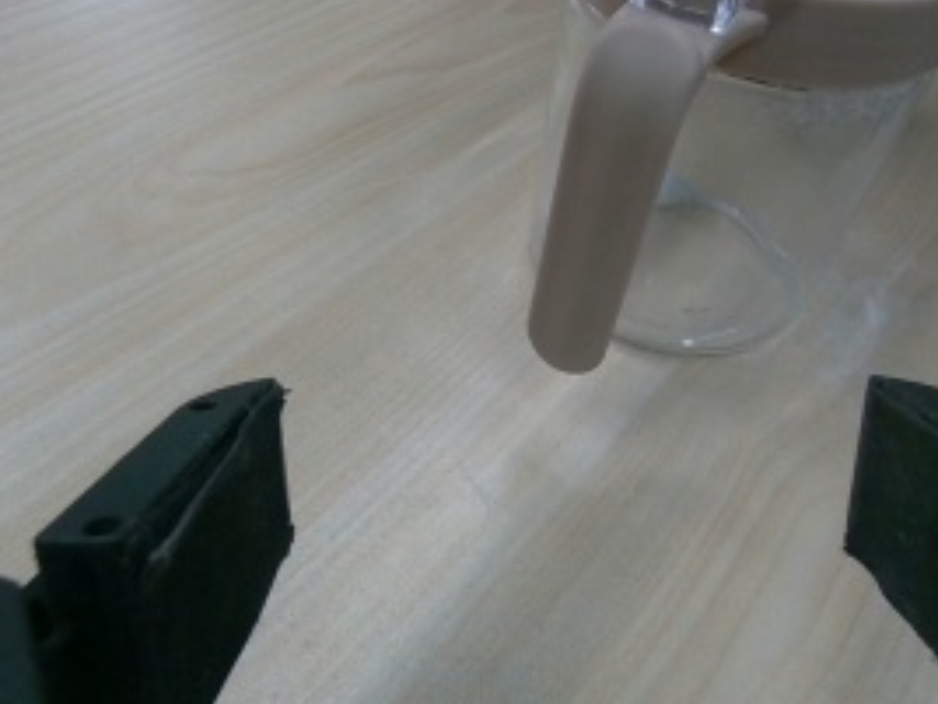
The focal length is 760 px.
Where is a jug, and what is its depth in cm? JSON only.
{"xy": [750, 57], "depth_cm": 13.0}
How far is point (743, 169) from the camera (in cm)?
15.3
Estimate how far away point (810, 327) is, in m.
0.207
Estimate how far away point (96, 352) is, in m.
0.176
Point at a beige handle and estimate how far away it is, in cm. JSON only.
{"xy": [652, 54], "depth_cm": 11.4}
